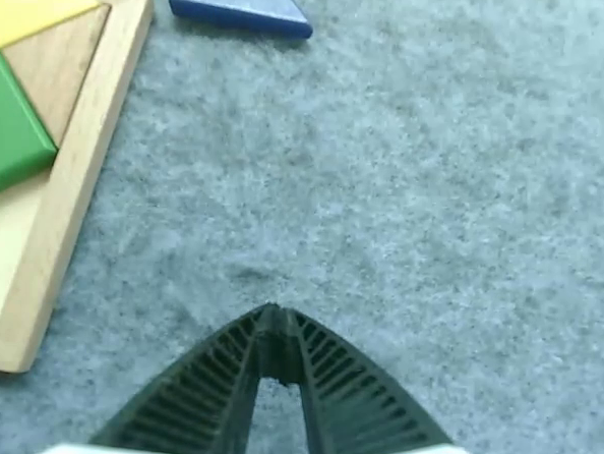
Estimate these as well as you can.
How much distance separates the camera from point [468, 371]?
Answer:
14.5 centimeters.
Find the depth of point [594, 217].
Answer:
16.0 centimeters.
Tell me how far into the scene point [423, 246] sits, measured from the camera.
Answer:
15.1 centimeters.
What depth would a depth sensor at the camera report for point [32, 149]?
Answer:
13.2 centimeters.
